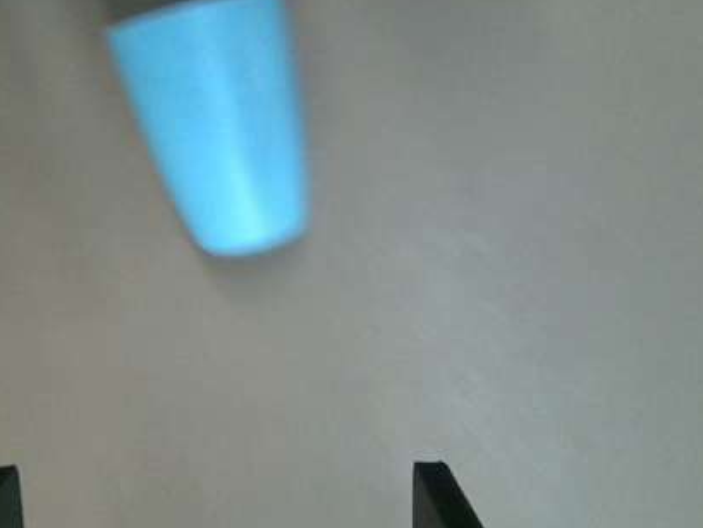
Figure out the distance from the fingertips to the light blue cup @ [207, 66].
About 6.3 in from the light blue cup.
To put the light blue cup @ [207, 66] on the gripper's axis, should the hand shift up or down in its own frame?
The gripper should go up.
